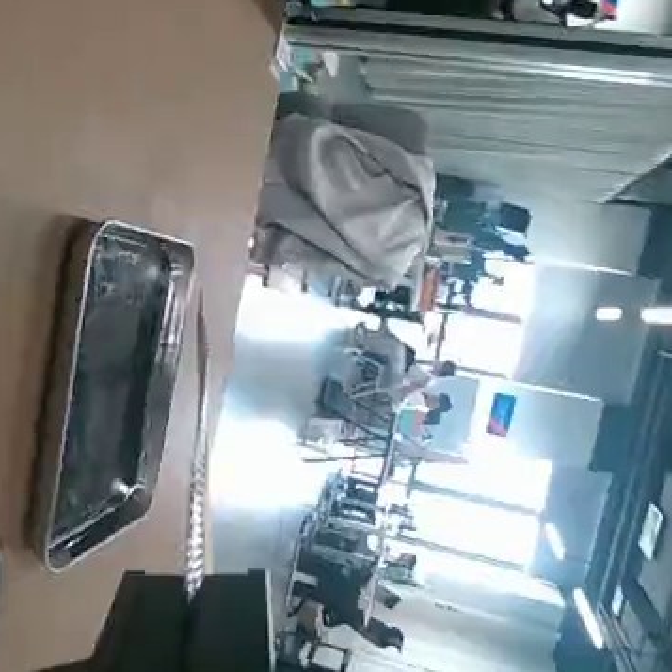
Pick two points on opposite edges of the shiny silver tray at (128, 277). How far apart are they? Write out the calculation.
Physical size: about 26.7 cm
Edge pixels: (84, 556), (134, 229)
Size in the image = sqrt((134 - 84)^2 + (556 - 229)^2) = 331 px
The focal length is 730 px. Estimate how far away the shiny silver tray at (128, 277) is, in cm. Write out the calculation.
Depth = focal length * physical size / size in the image = 730 * 26.7 / 331 = 58.9 cm
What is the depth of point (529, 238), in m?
5.84
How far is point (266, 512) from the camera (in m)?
5.30
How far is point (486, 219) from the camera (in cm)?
581.1
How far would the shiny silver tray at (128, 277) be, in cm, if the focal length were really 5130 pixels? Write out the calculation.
Depth = focal length * physical size / size in the image = 5130 * 26.7 / 331 = 413.8 cm
